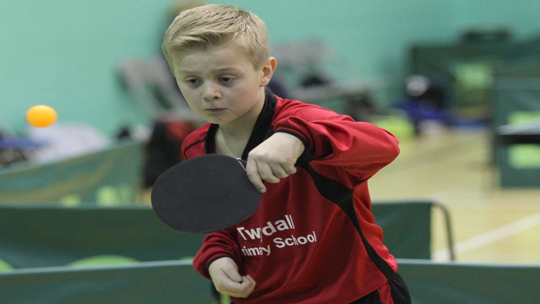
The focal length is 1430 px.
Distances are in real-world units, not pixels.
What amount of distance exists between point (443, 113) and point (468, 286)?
21548 millimetres

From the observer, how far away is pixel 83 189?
29.3 feet

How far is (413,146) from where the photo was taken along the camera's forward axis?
21469mm

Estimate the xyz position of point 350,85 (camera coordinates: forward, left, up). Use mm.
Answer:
(23406, -1311, 1080)

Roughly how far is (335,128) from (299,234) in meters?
0.57

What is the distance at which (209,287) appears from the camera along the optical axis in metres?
4.78

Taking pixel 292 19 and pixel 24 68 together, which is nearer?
pixel 24 68

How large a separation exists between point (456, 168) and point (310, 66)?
19.3ft

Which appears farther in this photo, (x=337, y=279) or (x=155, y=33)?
(x=155, y=33)

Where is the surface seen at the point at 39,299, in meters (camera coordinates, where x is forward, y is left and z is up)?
(4.43, 0.71, -0.46)

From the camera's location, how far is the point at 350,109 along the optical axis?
871 inches

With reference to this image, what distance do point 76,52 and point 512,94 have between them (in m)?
4.69

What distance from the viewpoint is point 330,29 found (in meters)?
25.0

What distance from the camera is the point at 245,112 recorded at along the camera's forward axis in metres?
2.99

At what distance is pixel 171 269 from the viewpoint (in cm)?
466

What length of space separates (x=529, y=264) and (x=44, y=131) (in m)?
9.94

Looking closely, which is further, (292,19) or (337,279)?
(292,19)

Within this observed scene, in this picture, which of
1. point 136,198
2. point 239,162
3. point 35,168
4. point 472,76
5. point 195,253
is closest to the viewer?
point 239,162

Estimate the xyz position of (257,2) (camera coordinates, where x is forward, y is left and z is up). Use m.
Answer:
(21.14, 0.19, 2.22)

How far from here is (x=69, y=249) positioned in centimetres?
634

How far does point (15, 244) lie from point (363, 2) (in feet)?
69.6

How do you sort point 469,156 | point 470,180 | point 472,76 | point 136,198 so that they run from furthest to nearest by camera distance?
point 472,76 > point 469,156 > point 470,180 > point 136,198

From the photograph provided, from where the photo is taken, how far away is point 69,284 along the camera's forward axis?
4.48m
